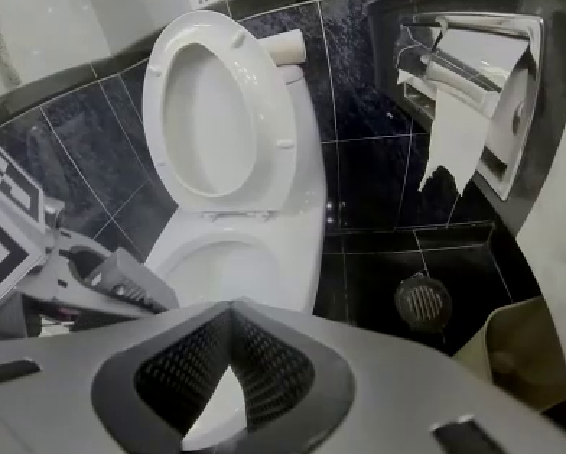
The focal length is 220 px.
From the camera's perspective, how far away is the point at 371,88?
526 millimetres

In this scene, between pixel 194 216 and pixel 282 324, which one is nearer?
pixel 282 324

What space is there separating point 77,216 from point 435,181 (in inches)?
45.27

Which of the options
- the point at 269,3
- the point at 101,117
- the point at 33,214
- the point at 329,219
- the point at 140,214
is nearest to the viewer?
the point at 33,214

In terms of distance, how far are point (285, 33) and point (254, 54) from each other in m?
0.194

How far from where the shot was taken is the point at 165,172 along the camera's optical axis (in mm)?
459

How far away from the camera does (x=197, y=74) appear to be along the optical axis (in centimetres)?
35.7

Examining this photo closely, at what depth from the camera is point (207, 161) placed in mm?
470

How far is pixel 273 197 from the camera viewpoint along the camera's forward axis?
17.67 inches

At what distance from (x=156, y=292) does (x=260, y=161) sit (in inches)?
11.34

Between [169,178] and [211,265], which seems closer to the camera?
[169,178]

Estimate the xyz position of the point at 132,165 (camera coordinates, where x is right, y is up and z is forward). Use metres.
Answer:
(-0.533, 0.208, 0.629)

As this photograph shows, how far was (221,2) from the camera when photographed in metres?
0.368

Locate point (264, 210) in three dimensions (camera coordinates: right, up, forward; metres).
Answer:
(-0.039, 0.036, 0.476)

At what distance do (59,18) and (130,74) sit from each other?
305mm

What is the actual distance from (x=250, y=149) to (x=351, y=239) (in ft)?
2.142

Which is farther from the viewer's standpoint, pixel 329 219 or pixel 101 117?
pixel 329 219

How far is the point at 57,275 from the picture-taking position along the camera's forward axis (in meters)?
0.105

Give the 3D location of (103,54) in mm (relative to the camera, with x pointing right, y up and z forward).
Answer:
(-574, 563, 415)

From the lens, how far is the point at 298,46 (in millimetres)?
405

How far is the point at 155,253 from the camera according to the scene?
1.591 feet

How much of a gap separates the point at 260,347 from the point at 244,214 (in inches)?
17.46

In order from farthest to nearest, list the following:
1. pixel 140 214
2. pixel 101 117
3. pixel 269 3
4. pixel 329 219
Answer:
pixel 329 219, pixel 140 214, pixel 101 117, pixel 269 3
